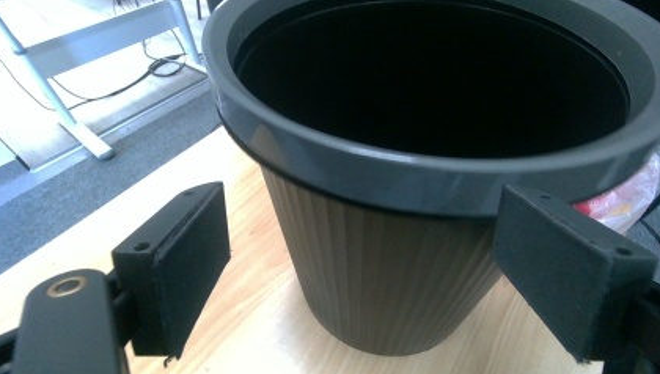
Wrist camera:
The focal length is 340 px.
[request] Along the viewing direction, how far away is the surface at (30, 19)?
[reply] About 196.2 centimeters.
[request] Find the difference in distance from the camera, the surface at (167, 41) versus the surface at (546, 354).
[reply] 181.7 centimeters.
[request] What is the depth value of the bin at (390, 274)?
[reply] Around 19.5 centimeters.
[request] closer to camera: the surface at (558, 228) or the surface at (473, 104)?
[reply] The surface at (558, 228), I think.
